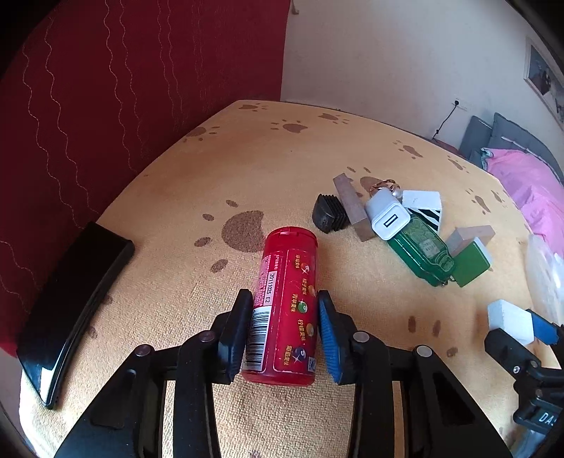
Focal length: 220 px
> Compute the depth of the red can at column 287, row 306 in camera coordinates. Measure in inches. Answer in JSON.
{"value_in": 3.9}
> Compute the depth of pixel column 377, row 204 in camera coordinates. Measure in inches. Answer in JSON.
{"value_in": 6.4}
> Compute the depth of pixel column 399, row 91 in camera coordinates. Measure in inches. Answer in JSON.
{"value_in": 44.3}
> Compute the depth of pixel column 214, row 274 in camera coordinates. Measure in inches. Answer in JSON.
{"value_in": 5.6}
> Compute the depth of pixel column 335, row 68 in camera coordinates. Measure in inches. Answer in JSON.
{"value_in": 44.4}
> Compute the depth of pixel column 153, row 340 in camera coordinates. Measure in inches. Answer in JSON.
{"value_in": 4.2}
